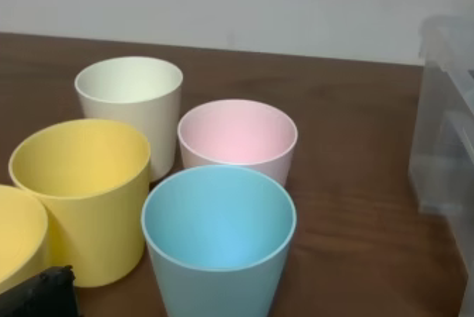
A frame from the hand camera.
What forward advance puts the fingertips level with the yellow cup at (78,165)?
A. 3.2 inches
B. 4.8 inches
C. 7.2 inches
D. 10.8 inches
C.
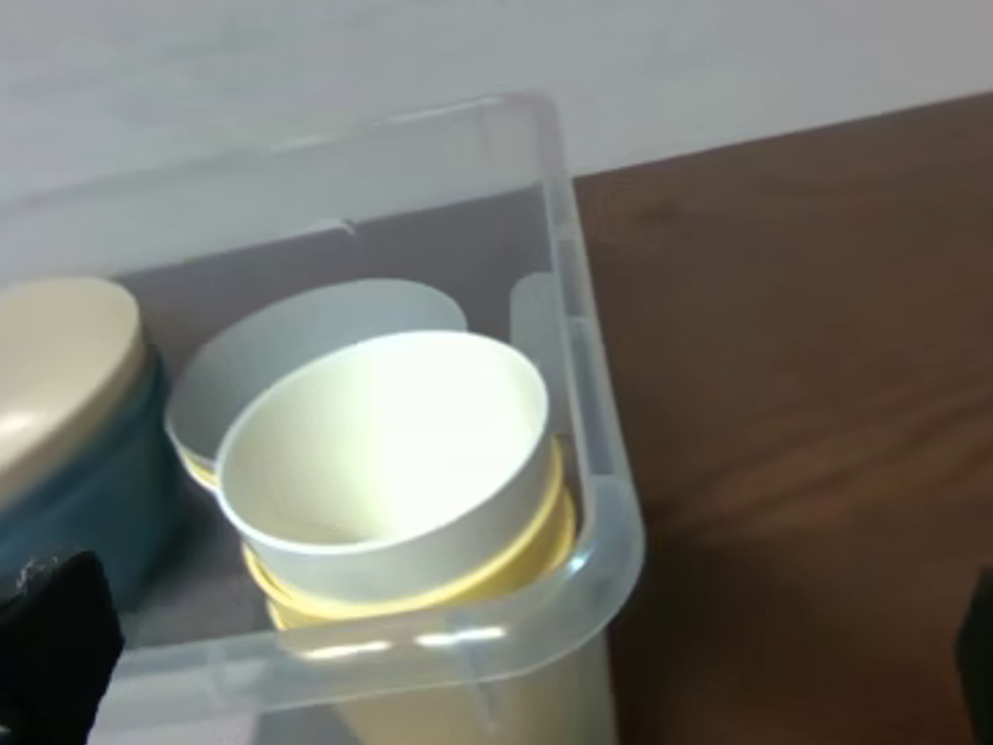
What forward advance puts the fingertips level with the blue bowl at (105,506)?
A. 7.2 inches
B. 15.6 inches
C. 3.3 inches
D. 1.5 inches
A.
